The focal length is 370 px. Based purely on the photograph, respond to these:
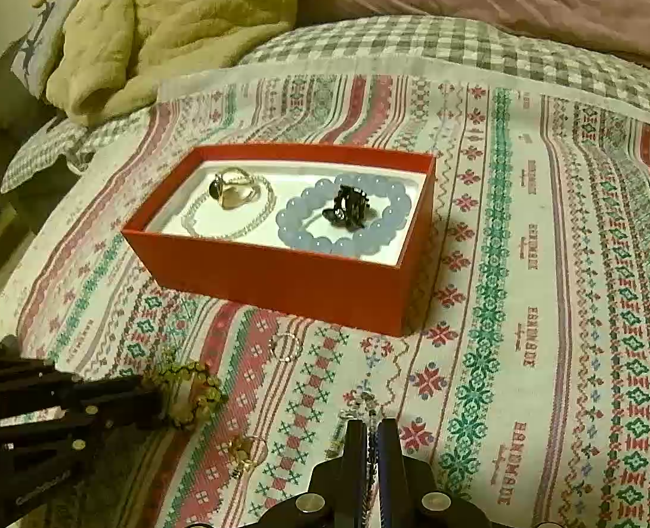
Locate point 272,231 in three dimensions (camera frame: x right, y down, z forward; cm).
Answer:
(-3.1, -1.9, 21.4)

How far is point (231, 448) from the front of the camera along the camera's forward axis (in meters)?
0.170

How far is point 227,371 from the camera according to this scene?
0.199 meters

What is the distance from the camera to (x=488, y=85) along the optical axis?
32.0 centimetres

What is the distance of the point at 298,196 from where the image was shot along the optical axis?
0.230 m

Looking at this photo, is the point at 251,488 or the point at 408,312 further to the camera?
the point at 408,312

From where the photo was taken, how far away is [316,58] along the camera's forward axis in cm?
41.3

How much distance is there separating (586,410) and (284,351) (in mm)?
165

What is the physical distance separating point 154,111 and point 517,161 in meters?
0.479

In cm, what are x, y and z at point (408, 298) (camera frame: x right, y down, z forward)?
(4.3, 1.7, 18.6)

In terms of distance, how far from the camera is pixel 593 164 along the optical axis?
24.6 centimetres

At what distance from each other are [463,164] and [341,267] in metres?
0.171

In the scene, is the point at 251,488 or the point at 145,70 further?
the point at 145,70

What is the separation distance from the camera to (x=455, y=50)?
363 mm

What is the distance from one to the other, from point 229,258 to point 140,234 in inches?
2.67

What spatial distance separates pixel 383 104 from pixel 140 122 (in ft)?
1.231

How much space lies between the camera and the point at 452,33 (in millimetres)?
394

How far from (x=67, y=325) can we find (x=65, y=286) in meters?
0.056

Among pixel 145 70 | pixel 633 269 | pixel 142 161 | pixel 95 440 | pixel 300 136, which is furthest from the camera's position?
pixel 145 70

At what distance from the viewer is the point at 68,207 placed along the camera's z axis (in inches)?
17.01

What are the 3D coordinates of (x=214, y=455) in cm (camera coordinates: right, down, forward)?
(-6.1, 9.7, 16.9)

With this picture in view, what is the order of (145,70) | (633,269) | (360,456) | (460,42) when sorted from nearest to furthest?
(360,456) < (633,269) < (460,42) < (145,70)

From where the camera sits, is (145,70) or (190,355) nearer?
(190,355)
